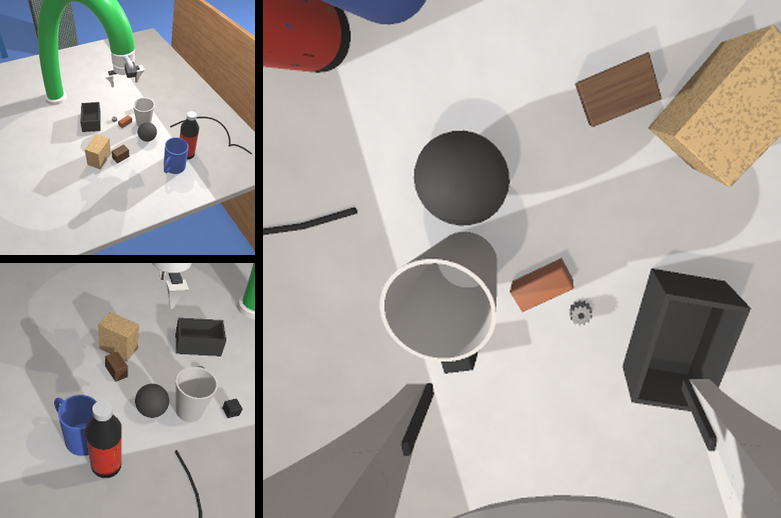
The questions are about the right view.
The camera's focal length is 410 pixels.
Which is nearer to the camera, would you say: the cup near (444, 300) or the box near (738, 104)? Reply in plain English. Of the box near (738, 104) and the cup near (444, 300), the one nearer the lens is the box.
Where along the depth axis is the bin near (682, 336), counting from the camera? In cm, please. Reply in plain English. The depth of the bin near (682, 336) is 38.9 cm.
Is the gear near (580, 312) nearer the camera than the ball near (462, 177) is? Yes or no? no
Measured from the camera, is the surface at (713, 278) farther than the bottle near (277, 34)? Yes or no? yes
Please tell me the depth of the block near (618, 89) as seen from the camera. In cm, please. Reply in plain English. The block near (618, 89) lies at roughly 28.2 cm from the camera.
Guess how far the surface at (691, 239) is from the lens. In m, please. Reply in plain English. The distance from the camera to the surface at (691, 239) is 0.356 m.
